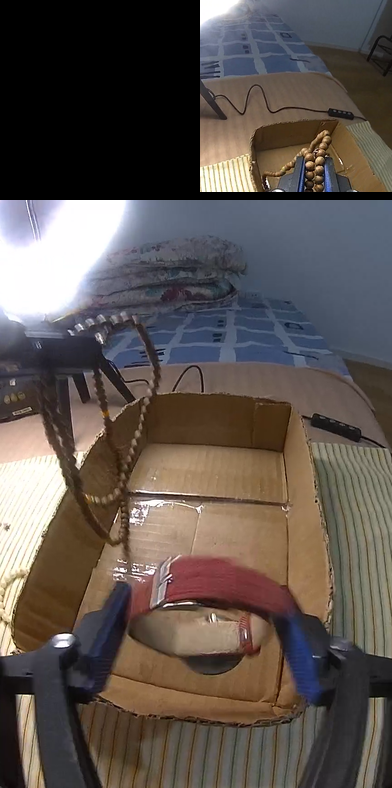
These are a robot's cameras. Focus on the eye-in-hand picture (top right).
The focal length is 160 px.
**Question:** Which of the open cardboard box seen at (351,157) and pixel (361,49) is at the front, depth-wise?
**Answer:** the open cardboard box seen at (351,157)

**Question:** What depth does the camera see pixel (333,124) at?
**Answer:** 0.298 metres

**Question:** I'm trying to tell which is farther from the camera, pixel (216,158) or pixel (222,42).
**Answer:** pixel (222,42)

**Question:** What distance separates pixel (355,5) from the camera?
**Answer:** 1.526 metres

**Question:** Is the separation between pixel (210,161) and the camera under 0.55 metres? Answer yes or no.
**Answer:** yes

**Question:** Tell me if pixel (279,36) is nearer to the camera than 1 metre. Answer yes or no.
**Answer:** yes

